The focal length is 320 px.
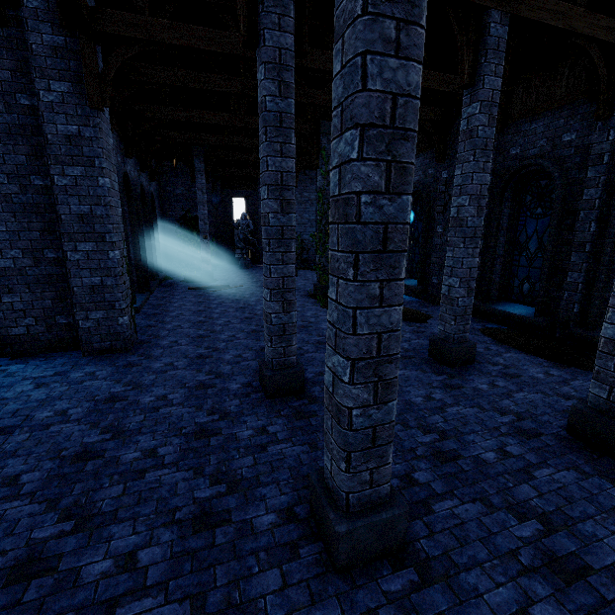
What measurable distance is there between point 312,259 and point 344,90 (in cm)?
2297

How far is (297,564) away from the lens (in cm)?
286

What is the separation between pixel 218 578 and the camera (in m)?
2.74

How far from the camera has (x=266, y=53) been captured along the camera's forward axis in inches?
174

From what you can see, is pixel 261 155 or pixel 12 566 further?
pixel 261 155

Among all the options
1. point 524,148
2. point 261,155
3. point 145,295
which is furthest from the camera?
point 145,295

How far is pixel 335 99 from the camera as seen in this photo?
2.27 metres

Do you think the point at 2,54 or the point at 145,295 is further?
the point at 145,295

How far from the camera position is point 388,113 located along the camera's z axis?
6.73ft

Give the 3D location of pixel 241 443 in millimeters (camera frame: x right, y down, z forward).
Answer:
(-920, 1903, 4458)

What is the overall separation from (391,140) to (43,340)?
8.91 meters

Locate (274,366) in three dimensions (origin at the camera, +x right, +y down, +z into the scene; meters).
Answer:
(-0.58, 1.03, 5.57)

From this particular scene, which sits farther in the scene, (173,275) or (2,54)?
(173,275)

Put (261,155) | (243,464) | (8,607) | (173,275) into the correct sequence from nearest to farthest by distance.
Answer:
(8,607)
(243,464)
(261,155)
(173,275)

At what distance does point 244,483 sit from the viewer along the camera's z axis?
148 inches

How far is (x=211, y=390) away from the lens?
592 centimetres

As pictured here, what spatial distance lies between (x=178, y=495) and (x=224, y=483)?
1.67ft

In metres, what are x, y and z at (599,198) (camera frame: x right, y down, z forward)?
(6.63, -2.48, 7.12)

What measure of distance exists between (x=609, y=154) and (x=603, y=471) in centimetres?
683

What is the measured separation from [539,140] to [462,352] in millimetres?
6261

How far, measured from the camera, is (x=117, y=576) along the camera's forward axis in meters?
2.76

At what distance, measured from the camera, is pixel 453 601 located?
257cm

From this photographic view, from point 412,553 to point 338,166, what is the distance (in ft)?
11.4
